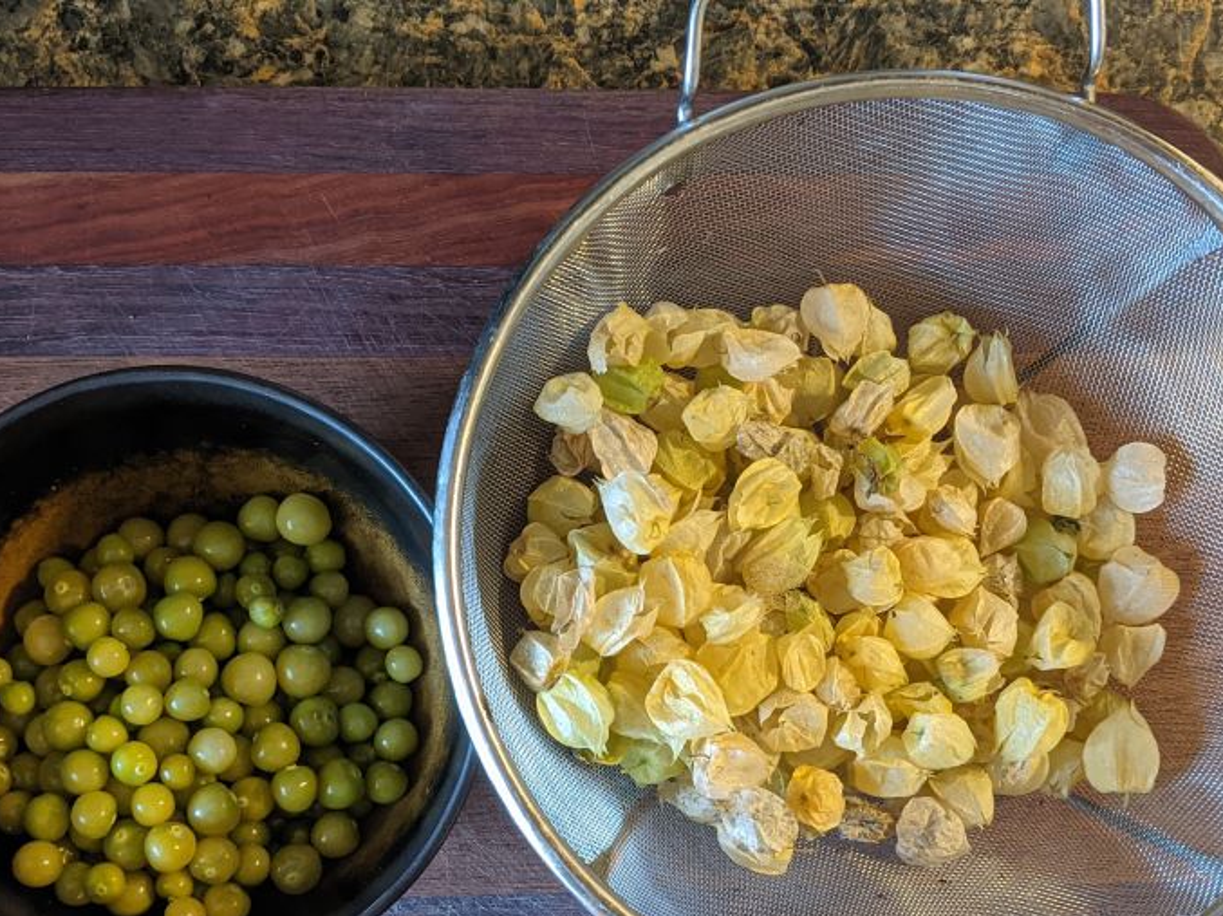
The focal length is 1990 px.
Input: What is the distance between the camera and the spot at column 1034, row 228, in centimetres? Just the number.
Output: 54.2
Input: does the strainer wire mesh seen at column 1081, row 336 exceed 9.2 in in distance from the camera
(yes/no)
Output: Yes.
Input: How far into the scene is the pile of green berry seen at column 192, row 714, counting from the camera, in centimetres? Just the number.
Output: 52.3
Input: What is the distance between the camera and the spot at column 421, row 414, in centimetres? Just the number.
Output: 54.4
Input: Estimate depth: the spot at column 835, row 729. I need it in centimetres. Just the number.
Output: 52.3
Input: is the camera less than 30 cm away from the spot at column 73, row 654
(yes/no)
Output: No.
